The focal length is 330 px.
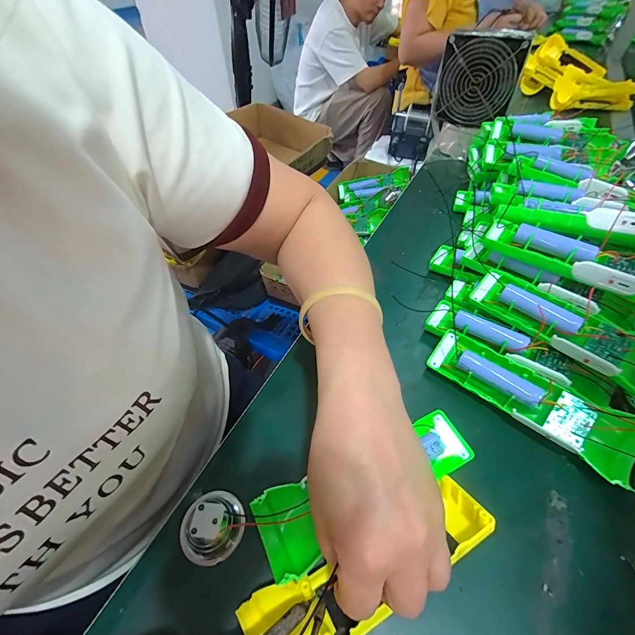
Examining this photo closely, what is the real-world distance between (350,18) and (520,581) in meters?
2.267

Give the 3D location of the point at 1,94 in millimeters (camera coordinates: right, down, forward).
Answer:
(-121, -85, 126)

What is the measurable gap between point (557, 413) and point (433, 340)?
0.119m

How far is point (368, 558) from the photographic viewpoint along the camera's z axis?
5.76 inches

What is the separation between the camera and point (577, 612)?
0.203 meters

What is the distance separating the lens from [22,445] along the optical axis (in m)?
0.148

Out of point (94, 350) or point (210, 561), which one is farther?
point (210, 561)

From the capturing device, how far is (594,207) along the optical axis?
0.331m

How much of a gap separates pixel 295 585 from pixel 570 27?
197.6 cm

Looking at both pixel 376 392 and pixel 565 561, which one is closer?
pixel 376 392

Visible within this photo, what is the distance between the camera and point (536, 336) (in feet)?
0.975

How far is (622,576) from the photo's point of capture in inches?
8.45

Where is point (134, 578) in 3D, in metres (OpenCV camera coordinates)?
(-0.122, 0.174, 0.219)

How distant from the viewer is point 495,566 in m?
0.221

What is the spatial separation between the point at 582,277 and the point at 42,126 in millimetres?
387

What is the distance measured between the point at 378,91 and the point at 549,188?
1.657 meters

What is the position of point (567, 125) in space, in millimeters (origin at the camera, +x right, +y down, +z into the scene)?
(371, -284, 487)

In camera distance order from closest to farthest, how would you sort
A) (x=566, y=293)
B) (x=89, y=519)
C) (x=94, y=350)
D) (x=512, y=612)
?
1. (x=94, y=350)
2. (x=89, y=519)
3. (x=512, y=612)
4. (x=566, y=293)

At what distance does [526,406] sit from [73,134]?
13.40 inches

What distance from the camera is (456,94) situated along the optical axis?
578 mm

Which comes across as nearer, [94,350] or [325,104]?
[94,350]

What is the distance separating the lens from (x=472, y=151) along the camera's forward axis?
556mm

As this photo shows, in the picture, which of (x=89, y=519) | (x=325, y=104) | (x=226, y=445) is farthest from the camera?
(x=325, y=104)
